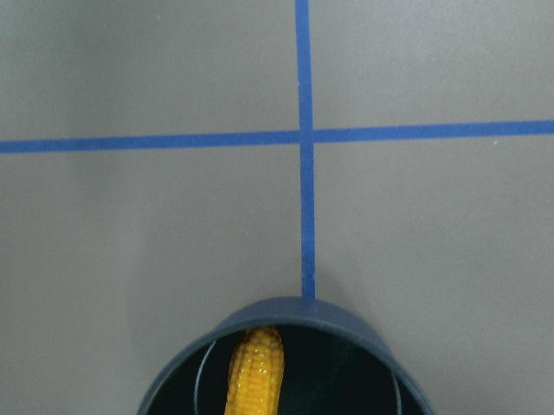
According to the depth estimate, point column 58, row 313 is 12 inches from the camera.
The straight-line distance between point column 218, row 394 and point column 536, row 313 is 9 inches.
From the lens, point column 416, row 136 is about 11 inches away.
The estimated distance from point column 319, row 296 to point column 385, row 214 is 3 inches.
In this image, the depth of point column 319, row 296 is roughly 12 inches.
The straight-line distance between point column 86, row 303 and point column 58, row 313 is 1 inch.
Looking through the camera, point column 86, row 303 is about 12 inches away.
